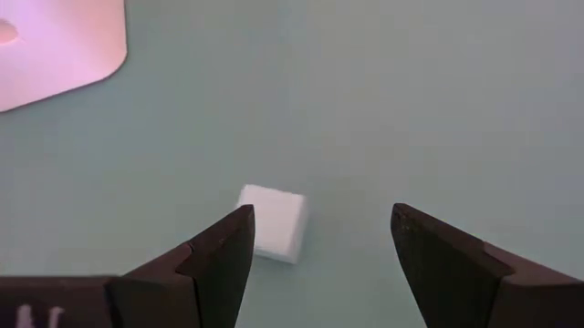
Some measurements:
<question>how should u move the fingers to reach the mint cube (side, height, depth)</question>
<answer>Left by 0.8 inches, down by 0.8 inches and forward by 1.0 inches.</answer>
